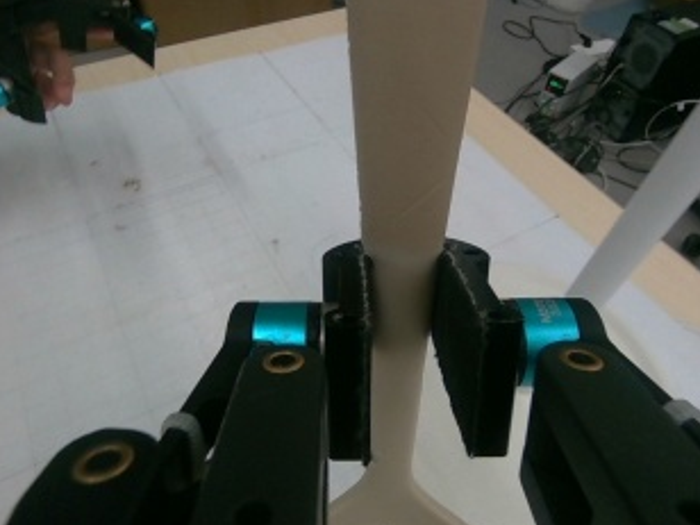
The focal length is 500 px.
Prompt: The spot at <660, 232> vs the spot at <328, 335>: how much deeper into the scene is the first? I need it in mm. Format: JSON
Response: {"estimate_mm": 129}

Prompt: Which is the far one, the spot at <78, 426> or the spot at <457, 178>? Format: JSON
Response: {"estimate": "spot at <457, 178>"}

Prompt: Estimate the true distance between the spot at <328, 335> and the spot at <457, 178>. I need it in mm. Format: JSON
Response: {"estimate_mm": 436}

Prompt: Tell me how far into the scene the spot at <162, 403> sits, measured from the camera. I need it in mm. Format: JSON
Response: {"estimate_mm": 331}

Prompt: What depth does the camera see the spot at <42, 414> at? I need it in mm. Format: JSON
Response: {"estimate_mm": 323}

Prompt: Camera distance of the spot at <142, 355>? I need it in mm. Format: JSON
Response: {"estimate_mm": 353}

